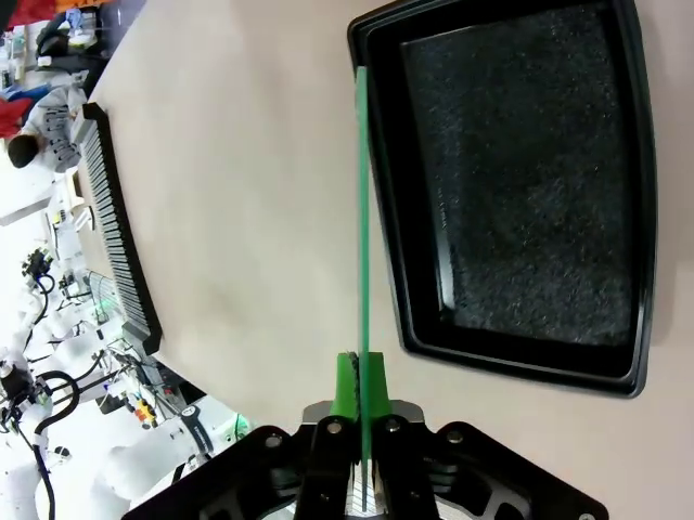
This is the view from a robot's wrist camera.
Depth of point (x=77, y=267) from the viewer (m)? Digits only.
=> 2.363
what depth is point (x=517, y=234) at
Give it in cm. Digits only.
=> 17.7
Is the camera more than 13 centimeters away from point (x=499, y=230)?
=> yes
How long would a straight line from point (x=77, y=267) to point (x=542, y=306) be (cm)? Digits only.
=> 301.2
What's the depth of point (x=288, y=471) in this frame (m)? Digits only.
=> 0.094
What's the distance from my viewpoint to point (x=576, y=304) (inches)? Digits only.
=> 6.5
